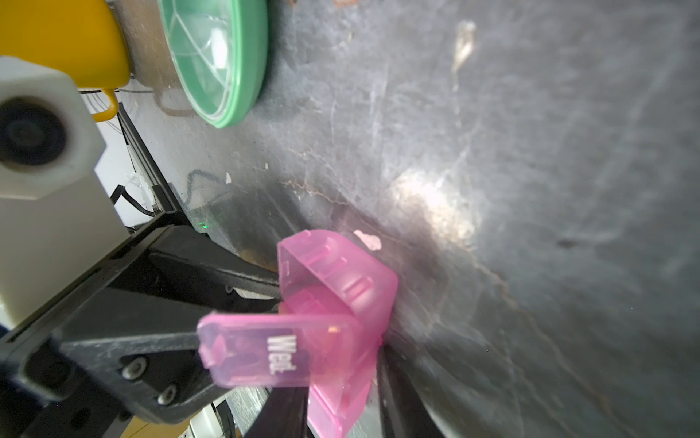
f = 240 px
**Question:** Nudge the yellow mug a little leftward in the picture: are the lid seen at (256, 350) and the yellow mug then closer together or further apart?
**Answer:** further apart

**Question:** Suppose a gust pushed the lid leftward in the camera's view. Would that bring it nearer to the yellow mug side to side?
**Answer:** yes

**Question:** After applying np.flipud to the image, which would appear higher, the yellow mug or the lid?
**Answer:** the lid

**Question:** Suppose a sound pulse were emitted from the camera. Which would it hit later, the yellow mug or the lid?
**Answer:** the yellow mug

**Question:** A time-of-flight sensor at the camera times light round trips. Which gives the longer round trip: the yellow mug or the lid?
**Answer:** the yellow mug

